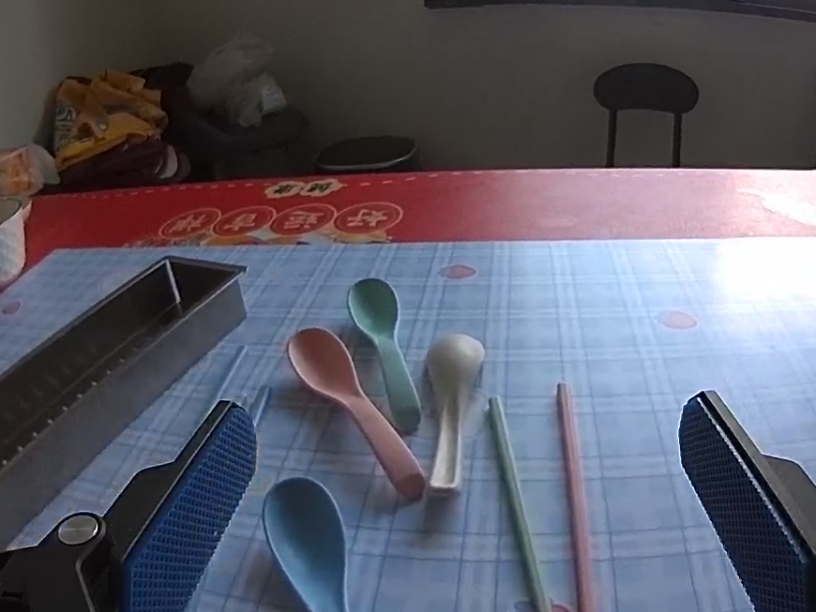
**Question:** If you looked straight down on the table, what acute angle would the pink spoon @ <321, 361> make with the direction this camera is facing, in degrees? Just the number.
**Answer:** 25

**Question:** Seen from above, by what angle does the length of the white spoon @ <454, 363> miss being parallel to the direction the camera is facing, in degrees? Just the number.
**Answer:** 17

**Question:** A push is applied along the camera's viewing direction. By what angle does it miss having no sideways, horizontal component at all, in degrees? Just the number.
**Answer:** 59

